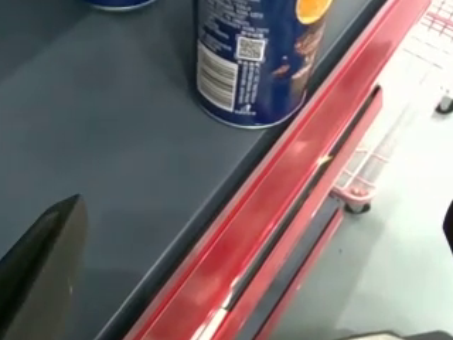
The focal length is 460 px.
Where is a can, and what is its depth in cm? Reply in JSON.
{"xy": [261, 9], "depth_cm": 19.4}
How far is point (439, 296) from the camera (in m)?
1.263
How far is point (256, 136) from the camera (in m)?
0.254
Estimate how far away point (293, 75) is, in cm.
23.2
